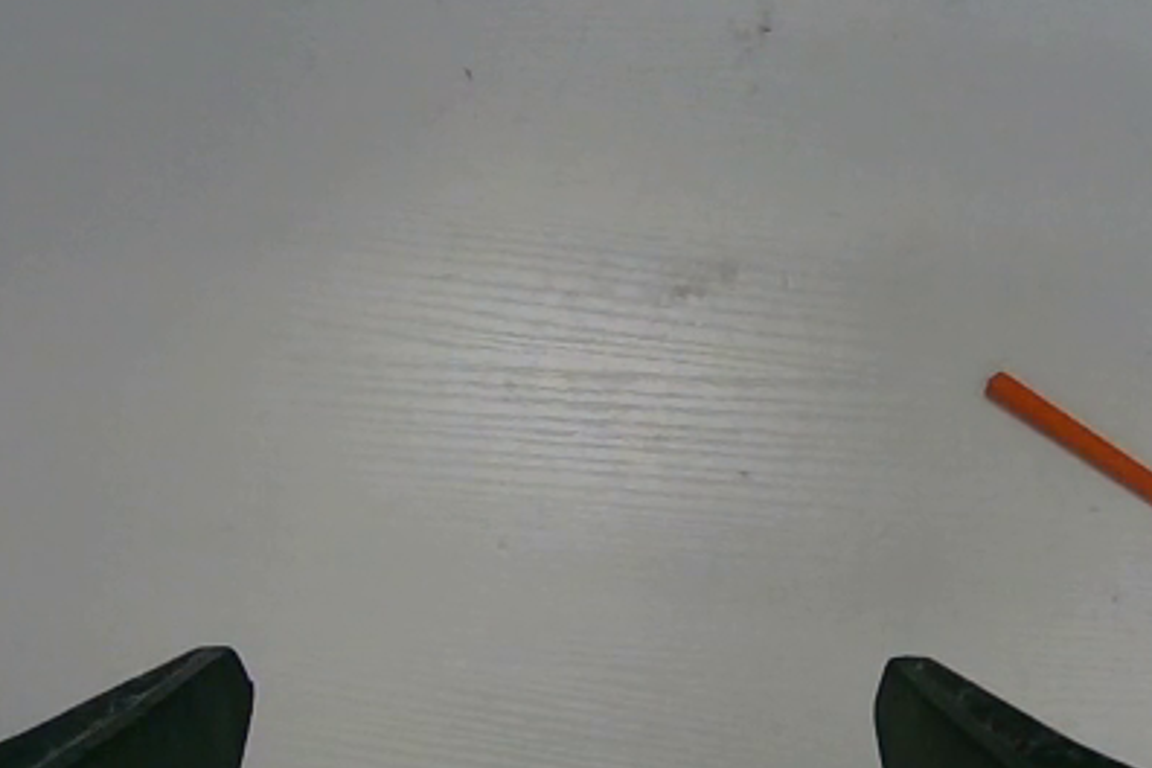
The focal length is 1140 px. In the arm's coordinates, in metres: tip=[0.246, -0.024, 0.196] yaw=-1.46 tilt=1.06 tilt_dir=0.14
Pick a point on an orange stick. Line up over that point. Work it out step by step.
Orange stick: pixel (1005, 385)
Spot straight below the gripper: (616, 717)
Offset right in the image ≈ 0.114 m
Offset up in the image ≈ 0.096 m
Image right, in the arm's axes = (cos(yaw), sin(yaw)) = (cos(-1.46), sin(-1.46)) = (0.111, -0.994)
Image up, in the arm's axes = (-sin(yaw), cos(yaw)) = (0.994, 0.111)
Move = offset right · image right + offset up · image up = 0.114 · (0.111, -0.994) + 0.096 · (0.994, 0.111) = (0.108, -0.103) m
Target = tip + move = (0.246, -0.024) + (0.108, -0.103) = (0.354, -0.127) m
Length of the move = √(0.108² + (-0.103)²) = 0.149 m
Already lined up (within 0.02 m)? 0.149 ≥ 0.02, so no
